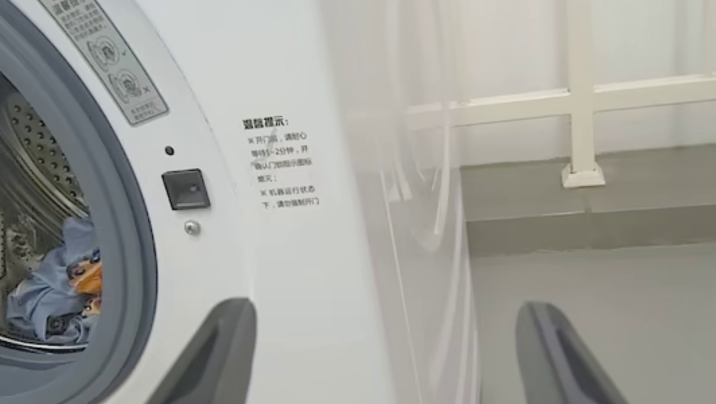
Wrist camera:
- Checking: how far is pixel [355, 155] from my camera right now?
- 11.8 in
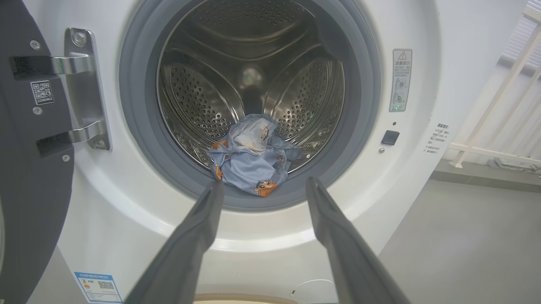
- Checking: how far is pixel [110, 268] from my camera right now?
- 13.5 in
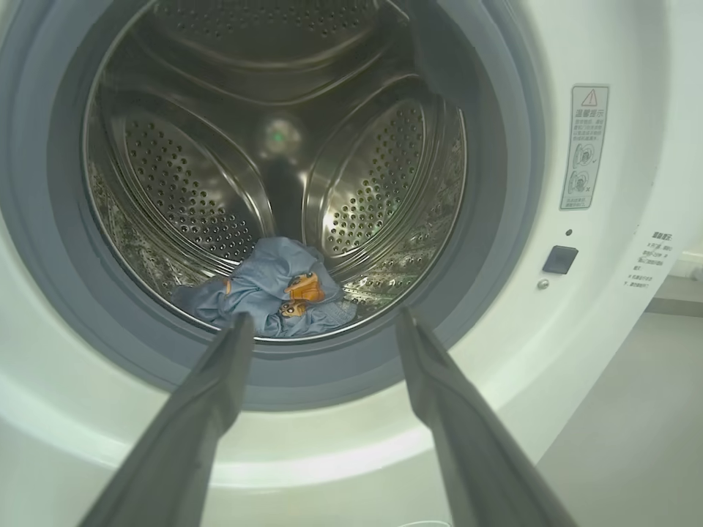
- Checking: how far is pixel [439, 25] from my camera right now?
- 7.5 in
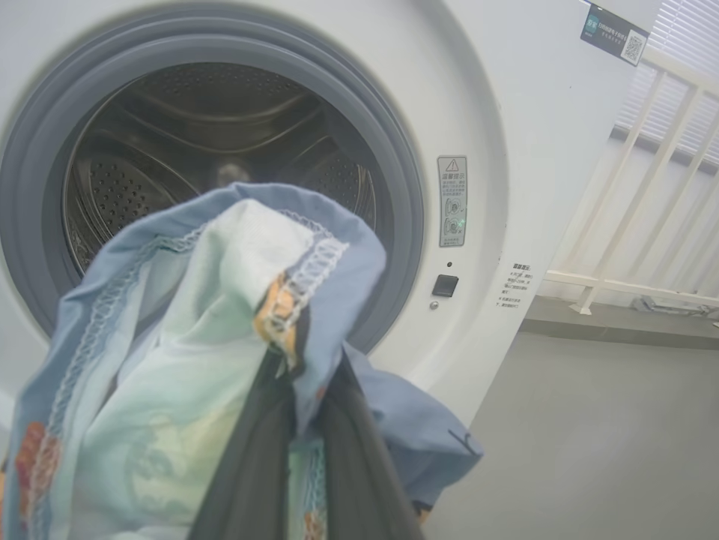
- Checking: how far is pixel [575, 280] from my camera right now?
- 59.2 in
